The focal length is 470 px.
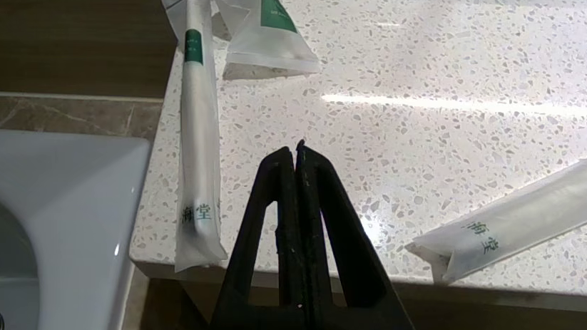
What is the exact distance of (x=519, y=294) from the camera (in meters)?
0.26

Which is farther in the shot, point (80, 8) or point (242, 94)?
point (80, 8)

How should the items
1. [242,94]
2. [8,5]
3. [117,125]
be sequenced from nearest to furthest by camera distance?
[242,94] < [8,5] < [117,125]

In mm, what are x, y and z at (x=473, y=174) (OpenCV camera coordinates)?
(110, 6, 294)

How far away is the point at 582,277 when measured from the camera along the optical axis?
0.27 metres

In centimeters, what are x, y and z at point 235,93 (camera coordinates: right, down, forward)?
(-4.1, -4.9, 31.9)

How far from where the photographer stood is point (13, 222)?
531 mm

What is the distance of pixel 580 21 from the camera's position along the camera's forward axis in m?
0.36

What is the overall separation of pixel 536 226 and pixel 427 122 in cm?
9.3

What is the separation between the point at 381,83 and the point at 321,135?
0.201 ft

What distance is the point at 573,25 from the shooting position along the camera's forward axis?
36.1 centimetres

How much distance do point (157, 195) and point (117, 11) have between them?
0.30 meters

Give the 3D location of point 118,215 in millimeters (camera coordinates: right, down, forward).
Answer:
(-203, 58, 516)

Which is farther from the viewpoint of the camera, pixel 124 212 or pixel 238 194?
pixel 124 212

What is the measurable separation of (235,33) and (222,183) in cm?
10.3

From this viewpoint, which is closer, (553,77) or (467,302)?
(467,302)

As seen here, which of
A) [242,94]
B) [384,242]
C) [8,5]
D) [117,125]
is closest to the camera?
[384,242]

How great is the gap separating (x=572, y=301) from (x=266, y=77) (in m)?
0.23

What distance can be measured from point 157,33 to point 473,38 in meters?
0.34

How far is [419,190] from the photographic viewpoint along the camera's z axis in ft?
0.94

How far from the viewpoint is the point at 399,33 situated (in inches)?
13.89

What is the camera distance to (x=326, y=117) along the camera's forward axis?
0.31 meters

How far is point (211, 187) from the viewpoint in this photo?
0.894 feet
